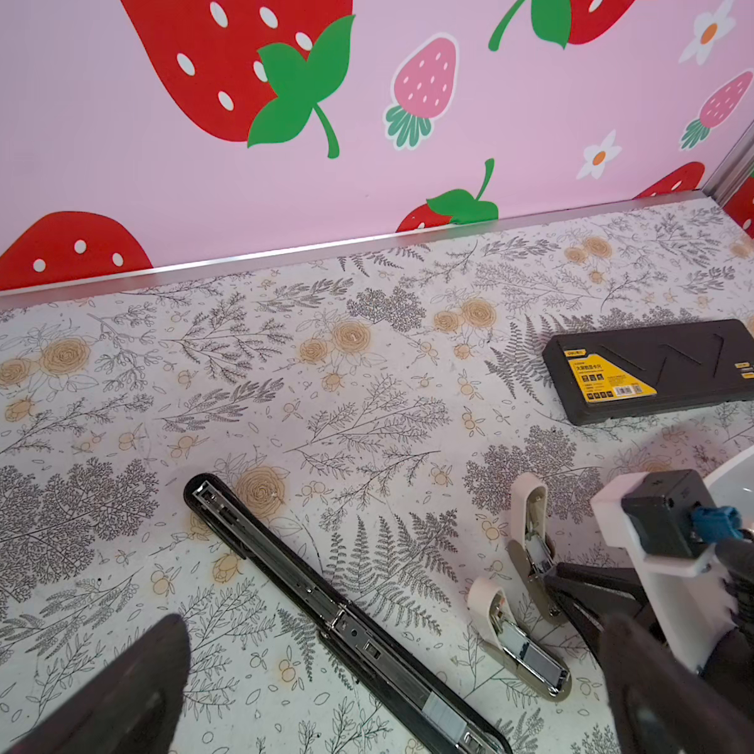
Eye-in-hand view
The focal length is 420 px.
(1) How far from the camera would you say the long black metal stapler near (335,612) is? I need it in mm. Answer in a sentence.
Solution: The z-distance from the camera to the long black metal stapler near (335,612) is 288 mm.
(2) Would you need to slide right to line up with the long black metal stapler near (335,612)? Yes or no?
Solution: no
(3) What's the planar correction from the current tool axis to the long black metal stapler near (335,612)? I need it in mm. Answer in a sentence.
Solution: The in-plane displacement from the gripper axis to the long black metal stapler near (335,612) amounts to 41 mm left and 165 mm down.
